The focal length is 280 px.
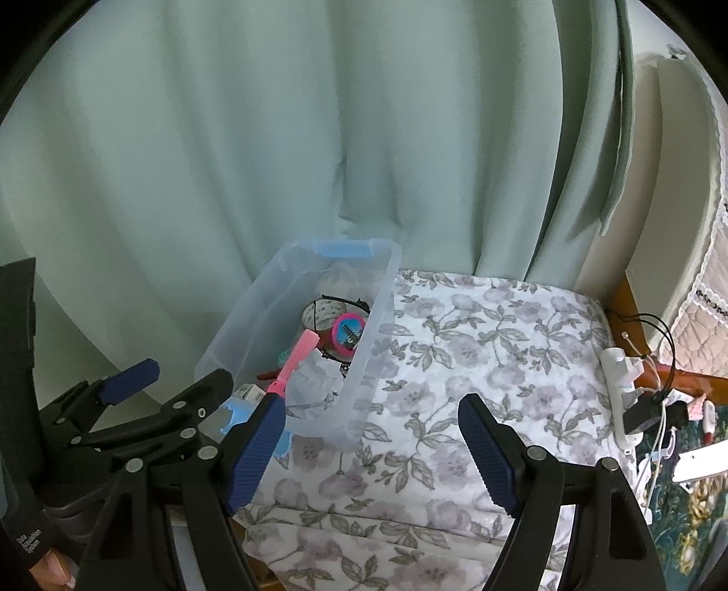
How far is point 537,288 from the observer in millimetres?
491

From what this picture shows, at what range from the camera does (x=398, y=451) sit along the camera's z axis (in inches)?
13.64

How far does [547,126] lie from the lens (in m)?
0.244

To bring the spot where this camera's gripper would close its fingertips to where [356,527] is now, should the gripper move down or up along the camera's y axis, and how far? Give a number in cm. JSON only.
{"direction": "down", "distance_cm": 21.5}

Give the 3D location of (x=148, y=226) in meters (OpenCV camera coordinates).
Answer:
(-0.276, -0.119, 0.257)

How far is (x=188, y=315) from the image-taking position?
0.353 meters

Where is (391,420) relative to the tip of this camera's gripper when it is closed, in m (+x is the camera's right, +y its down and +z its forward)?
(0.033, 0.106, 0.250)

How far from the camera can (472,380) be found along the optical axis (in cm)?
39.8

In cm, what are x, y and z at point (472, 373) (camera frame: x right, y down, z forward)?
(16.3, 8.2, 40.6)

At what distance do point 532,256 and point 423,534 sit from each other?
482 millimetres

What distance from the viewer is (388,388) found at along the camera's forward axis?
0.416 meters

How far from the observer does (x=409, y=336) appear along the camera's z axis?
475mm

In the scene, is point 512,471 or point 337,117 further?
point 337,117

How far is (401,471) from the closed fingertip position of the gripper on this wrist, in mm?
258

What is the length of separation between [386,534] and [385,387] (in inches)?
8.63

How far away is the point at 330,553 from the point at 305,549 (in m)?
0.031

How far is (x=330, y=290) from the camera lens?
55.0 centimetres

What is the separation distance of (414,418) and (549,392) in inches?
8.58

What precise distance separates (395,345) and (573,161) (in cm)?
42.0

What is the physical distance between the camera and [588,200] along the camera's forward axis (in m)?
0.308

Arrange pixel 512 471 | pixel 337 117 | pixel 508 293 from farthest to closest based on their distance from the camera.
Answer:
1. pixel 508 293
2. pixel 337 117
3. pixel 512 471

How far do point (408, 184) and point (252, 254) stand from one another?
30.4cm

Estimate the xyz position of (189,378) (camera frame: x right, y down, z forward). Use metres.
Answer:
(-0.277, 0.090, 0.364)

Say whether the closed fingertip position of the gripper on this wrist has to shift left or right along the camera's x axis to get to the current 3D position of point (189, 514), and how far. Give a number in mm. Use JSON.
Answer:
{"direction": "left", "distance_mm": 45}

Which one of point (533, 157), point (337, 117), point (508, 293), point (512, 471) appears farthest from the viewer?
point (508, 293)

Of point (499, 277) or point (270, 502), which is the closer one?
point (270, 502)

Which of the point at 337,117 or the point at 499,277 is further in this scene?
the point at 499,277
